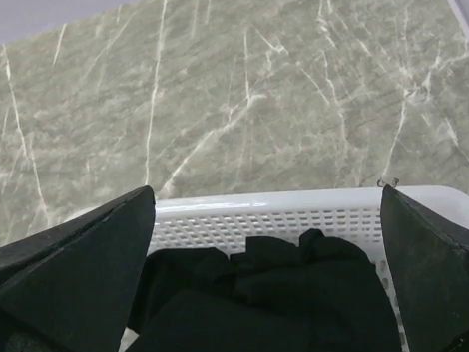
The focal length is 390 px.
Query: How far in front of the tool tip does the black cloth at (278, 315) sit along the gripper's pointing direction, ignoring sideways offset?
Result: ~0.015 meters
Query: If the end effector travels 0.04 meters straight along where it's pointed, does it stop short of the white basket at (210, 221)?
Result: Yes
Query: How much lateral travel brings the tool tip in line with the white basket?
Result: 0.054 meters to the left
